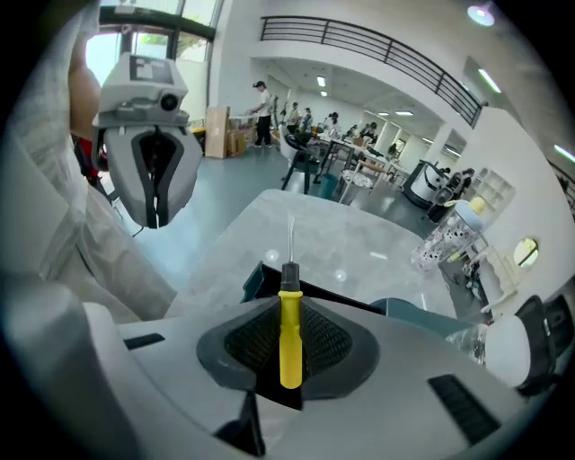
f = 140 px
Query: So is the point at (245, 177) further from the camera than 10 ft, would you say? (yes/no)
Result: no
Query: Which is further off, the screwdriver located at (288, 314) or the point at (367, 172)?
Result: the point at (367, 172)
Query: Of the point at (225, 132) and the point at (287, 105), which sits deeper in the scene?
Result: The point at (287, 105).
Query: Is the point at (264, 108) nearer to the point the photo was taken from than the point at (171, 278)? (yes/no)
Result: no
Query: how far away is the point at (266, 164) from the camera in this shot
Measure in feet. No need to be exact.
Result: It's 7 ft away.
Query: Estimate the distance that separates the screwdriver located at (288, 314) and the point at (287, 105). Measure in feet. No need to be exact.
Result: approx 15 ft
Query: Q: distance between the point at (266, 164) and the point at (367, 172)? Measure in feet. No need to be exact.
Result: About 6 ft apart.
